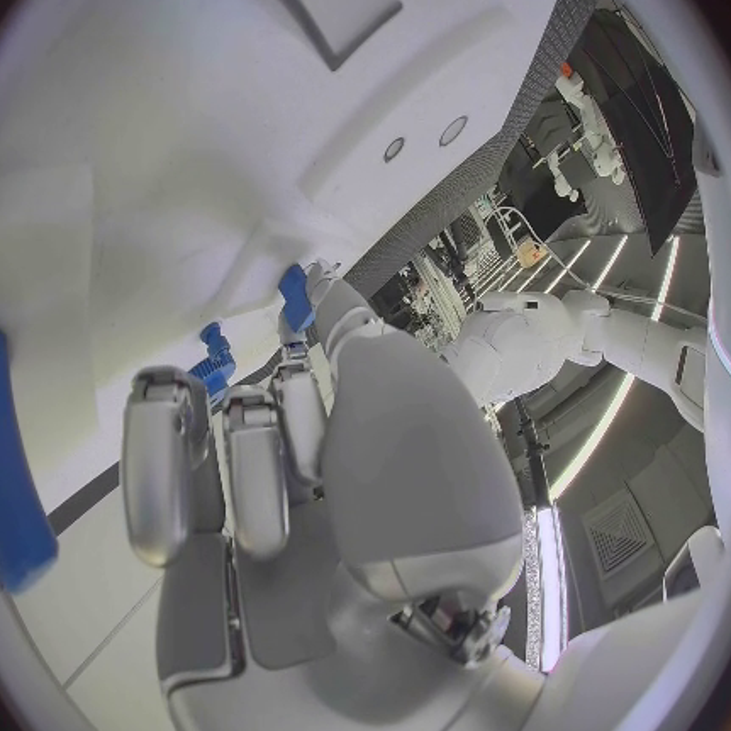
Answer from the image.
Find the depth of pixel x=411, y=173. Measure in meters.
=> 0.133m
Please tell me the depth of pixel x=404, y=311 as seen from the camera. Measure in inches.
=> 75.1in
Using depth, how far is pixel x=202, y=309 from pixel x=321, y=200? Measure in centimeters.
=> 7.5cm
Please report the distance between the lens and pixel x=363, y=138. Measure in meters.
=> 0.079m
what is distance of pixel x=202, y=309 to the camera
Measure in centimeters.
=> 9.8cm
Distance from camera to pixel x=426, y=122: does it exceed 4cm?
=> yes
